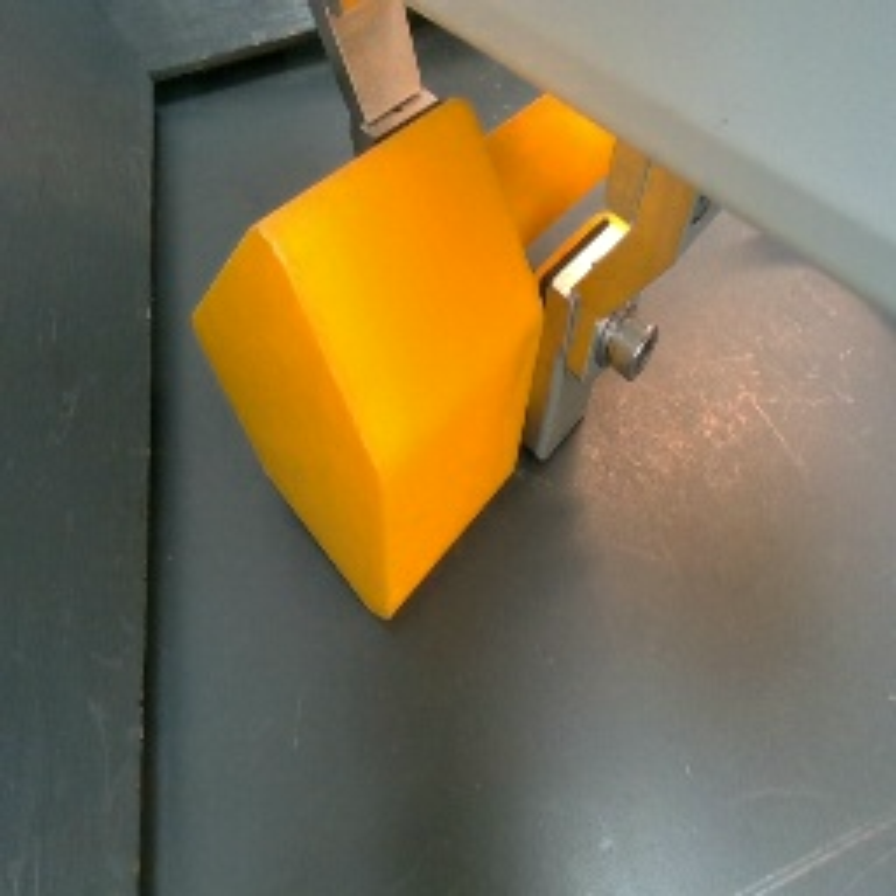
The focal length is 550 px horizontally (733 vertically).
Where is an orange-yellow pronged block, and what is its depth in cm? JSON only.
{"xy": [372, 337], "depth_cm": 9.4}
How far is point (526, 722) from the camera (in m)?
0.111
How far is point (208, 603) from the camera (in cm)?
12.5
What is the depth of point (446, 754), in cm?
10.9
